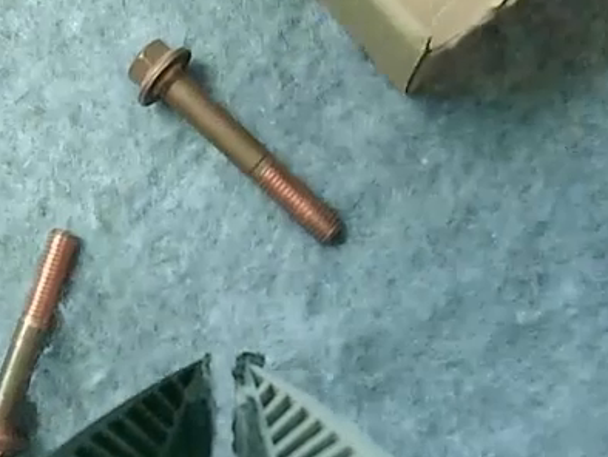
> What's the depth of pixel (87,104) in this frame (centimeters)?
21.5
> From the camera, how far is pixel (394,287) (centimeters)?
20.7
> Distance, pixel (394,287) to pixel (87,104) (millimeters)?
110
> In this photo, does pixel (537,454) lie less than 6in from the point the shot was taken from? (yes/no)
No
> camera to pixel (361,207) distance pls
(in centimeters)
20.8
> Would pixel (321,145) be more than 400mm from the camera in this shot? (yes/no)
No
